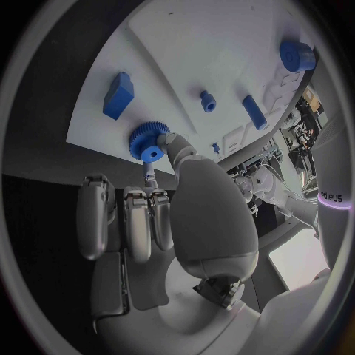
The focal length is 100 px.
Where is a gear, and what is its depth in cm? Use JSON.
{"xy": [151, 142], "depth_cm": 11.7}
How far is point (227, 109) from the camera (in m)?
0.11
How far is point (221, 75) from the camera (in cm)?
6.7
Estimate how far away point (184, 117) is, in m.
0.12
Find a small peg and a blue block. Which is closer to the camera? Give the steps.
Small peg: pixel (209, 100), depth ≈ 7.6 cm
Blue block: pixel (118, 95), depth ≈ 4.7 cm
Compare the depths: 4.7 < 7.6
Closer: blue block
